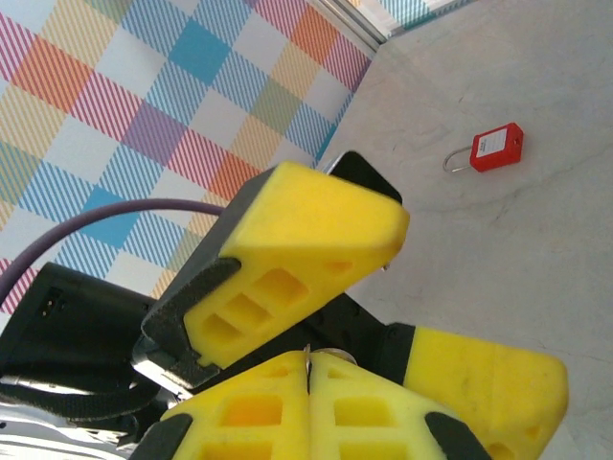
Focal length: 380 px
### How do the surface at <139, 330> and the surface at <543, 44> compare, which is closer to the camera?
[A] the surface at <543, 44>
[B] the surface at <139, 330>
[B]

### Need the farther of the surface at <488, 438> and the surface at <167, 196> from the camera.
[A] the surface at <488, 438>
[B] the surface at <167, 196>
[B]

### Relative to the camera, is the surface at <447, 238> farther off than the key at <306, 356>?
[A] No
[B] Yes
[B]

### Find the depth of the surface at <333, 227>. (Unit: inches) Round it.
3 in

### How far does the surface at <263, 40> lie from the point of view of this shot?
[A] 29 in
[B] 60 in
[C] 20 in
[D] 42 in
[A]

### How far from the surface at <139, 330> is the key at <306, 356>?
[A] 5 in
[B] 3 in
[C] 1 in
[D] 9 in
[A]

